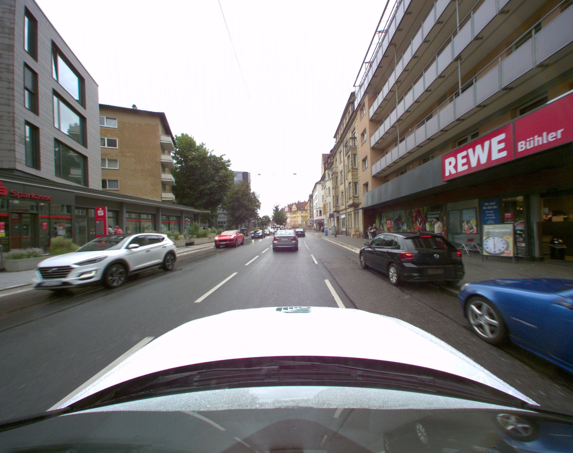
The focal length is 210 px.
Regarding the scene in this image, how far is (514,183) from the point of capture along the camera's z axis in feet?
26.7

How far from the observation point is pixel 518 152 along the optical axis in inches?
237

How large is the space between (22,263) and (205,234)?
63.4 feet

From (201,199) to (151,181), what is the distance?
33.7ft

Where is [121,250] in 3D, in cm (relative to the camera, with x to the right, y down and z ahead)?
(-534, 79, 679)

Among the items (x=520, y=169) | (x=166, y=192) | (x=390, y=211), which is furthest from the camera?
(x=166, y=192)

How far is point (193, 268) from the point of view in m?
9.14

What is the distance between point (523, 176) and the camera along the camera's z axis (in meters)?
7.79

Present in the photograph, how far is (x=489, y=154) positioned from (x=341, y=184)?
1069 inches

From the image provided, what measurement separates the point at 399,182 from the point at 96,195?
70.2 feet

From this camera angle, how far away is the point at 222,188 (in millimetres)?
40643

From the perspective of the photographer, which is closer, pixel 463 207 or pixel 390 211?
pixel 463 207

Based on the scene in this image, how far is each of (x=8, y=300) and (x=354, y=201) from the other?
24.8 m

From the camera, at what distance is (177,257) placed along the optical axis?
9.62m

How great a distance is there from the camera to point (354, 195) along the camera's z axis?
25.0 meters

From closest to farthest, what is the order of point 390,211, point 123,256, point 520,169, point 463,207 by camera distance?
point 123,256 < point 520,169 < point 463,207 < point 390,211

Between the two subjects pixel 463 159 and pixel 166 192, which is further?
pixel 166 192

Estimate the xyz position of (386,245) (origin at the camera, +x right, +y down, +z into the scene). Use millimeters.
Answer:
(2856, 599, 6364)

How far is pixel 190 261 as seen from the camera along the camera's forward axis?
456 inches

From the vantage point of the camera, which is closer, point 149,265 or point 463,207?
point 149,265

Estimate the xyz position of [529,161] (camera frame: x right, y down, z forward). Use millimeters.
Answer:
(7125, -1866, 6396)

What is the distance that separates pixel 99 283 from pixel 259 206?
42163 millimetres

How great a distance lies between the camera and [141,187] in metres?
29.4
